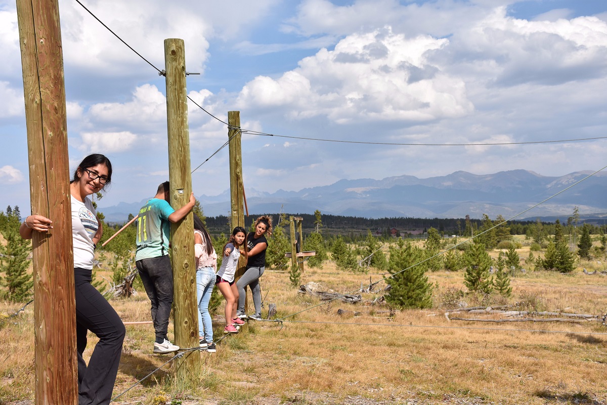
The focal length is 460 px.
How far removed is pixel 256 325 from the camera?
10203 millimetres

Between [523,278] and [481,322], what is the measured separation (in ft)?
69.1

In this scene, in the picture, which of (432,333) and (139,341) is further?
(432,333)

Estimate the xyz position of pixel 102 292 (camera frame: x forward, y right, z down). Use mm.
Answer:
(14102, -6130, 2760)

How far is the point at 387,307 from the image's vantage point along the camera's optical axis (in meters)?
15.9

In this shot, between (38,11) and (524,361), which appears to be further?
(524,361)

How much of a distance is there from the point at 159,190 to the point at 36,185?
2.66 m

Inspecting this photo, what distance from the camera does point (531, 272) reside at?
1455 inches

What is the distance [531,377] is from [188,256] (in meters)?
5.51

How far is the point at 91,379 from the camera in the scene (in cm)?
386

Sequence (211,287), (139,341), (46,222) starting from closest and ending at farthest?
(46,222)
(211,287)
(139,341)

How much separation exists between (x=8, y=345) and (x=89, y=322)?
4286 mm

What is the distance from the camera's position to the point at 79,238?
12.2 feet

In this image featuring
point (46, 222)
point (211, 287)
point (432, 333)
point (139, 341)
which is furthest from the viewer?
point (432, 333)

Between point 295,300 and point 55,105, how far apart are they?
13.5 m

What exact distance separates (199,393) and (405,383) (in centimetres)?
285

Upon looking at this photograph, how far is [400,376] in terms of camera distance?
6.77 metres

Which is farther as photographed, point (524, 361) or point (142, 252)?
point (524, 361)

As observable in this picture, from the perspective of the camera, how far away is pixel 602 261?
4938cm

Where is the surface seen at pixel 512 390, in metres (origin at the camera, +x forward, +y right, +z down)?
(6.34, 2.87, 2.58)

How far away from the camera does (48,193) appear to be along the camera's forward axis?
3.07m

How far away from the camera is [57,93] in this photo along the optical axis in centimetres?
313

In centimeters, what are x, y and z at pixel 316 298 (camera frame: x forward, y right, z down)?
(1639, 46, 342)
